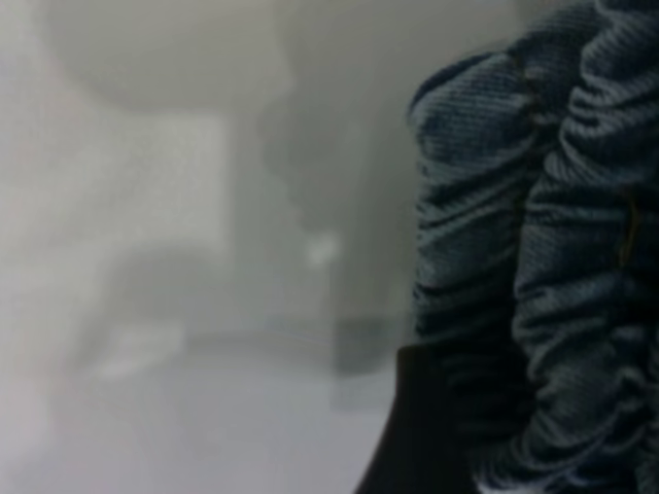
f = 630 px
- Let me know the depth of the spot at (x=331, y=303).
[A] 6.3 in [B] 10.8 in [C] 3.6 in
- [A]
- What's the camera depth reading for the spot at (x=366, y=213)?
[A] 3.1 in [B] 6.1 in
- [B]
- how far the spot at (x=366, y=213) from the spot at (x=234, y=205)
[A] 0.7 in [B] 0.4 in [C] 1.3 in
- [C]
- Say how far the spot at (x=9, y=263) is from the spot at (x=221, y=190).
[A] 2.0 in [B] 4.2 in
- [A]
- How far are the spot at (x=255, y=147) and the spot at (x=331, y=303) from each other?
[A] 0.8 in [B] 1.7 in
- [B]
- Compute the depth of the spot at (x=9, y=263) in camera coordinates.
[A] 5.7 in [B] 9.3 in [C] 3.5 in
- [A]
